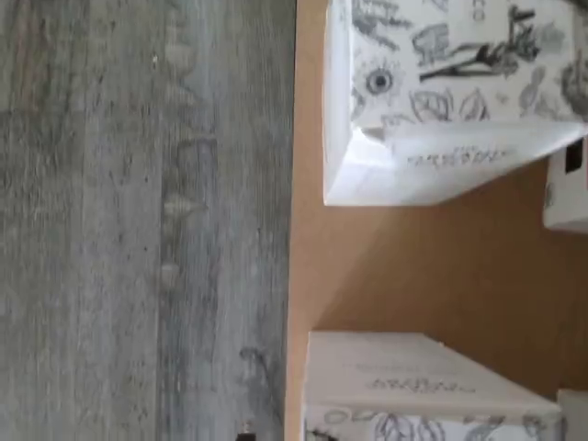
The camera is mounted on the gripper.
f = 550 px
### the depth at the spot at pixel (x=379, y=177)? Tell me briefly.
Close to 203 mm.

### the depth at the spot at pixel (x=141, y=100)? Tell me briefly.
Close to 397 mm.

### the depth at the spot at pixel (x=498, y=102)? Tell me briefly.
Close to 136 mm.

